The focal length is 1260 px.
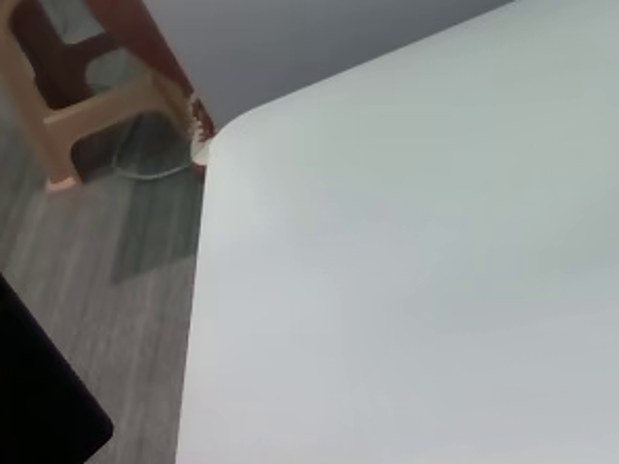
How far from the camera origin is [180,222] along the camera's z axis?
7.091 feet

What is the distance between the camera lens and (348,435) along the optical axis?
48.3 cm

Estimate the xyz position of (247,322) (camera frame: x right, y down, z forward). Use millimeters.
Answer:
(-27, 40, 570)

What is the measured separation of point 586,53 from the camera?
2.052ft

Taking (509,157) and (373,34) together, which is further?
(373,34)

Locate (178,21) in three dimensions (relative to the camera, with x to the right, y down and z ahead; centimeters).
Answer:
(-8.4, -13.7, 83.2)

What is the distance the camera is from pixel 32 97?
239.9 centimetres

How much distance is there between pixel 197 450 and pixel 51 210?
6.390 feet

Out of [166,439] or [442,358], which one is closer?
[442,358]

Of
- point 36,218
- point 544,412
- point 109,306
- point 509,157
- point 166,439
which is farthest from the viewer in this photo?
point 36,218

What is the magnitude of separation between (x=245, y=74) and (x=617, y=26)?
0.294 m

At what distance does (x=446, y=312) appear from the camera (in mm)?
513

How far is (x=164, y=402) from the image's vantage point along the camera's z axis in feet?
5.853

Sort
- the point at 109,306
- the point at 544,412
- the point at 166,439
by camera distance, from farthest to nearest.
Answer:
the point at 109,306
the point at 166,439
the point at 544,412

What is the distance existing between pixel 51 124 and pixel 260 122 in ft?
5.722

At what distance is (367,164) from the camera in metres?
0.634

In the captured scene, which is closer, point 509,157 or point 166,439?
point 509,157

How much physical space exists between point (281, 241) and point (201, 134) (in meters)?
1.703

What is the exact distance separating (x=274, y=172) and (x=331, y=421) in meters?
0.203

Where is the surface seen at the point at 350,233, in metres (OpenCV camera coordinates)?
(0.019, 0.001, 0.590)

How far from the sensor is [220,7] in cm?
82.1

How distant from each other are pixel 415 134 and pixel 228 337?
0.477 ft

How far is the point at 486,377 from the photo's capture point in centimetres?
47.3
